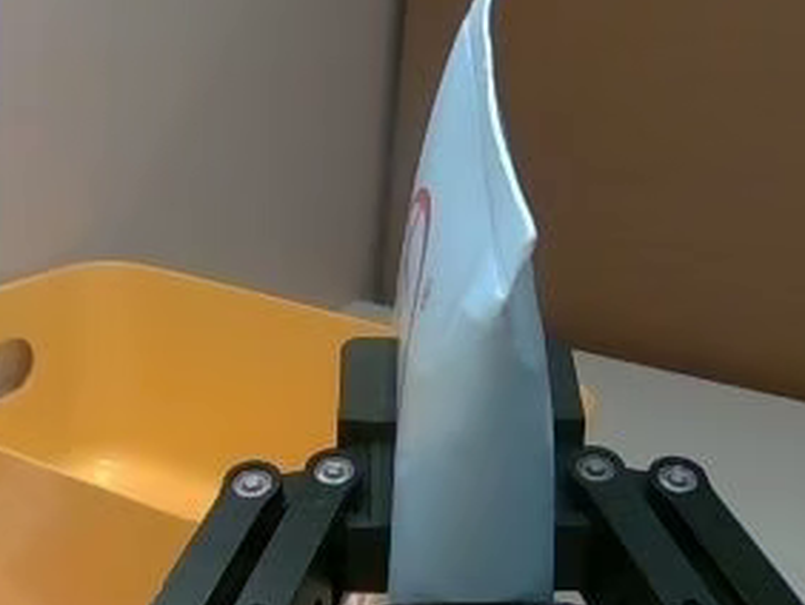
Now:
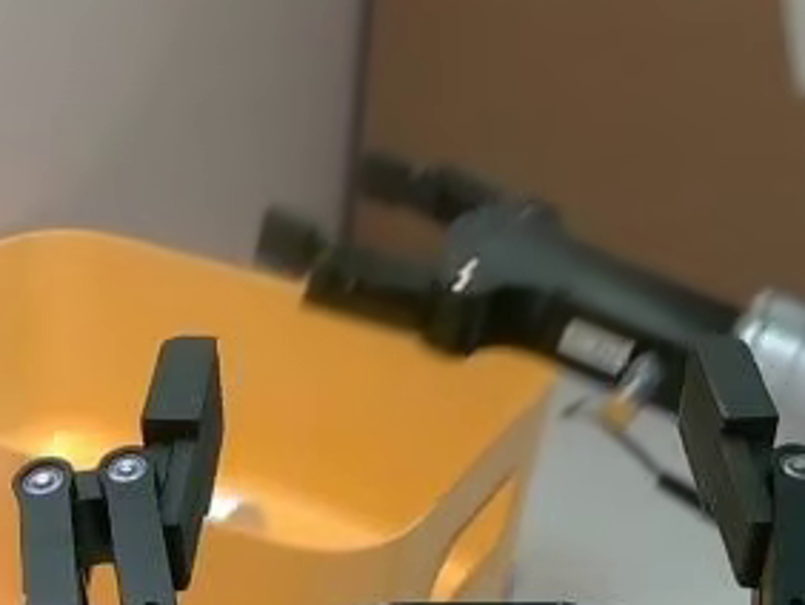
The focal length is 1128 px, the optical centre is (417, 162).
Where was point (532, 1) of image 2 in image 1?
[558, 30]
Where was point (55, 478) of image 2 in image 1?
moved
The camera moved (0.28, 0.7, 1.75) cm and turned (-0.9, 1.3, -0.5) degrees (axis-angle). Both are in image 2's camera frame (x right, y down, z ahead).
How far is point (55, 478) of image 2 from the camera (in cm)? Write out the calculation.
Match in image 1: it moved, so can't triangulate
Depth by eye ≈ 15.8 cm
